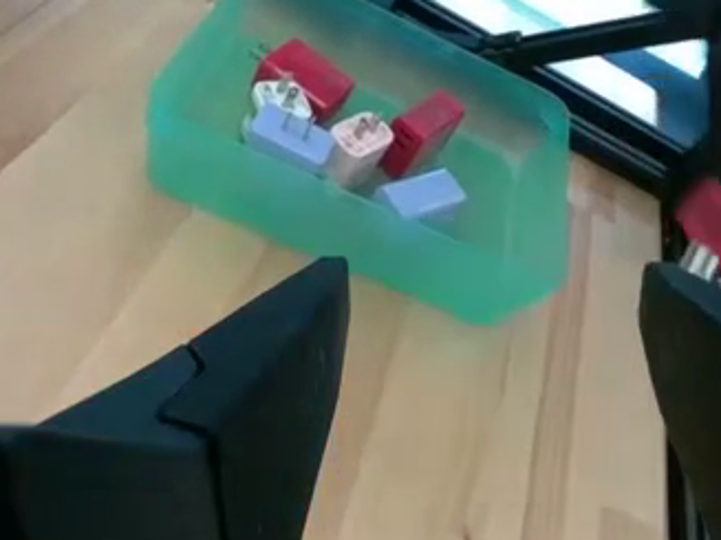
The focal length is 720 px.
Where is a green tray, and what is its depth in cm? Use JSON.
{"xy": [479, 265], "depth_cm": 41.2}
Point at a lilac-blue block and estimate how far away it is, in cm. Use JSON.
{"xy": [426, 199], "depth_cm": 43.8}
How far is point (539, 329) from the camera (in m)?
0.474
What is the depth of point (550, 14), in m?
0.783
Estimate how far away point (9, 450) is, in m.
0.035
